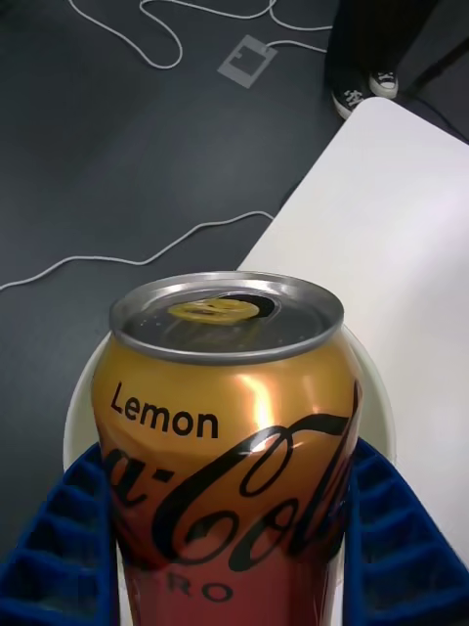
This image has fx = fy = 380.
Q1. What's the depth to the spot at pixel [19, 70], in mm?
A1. That's 1498mm.

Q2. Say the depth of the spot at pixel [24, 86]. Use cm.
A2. 148.2cm or so.

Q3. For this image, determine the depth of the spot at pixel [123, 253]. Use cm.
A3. I'd say 132.5cm.

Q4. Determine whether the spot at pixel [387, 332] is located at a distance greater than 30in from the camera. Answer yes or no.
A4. No.

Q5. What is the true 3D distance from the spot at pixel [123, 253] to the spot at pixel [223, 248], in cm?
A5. Looks like 34.5cm.

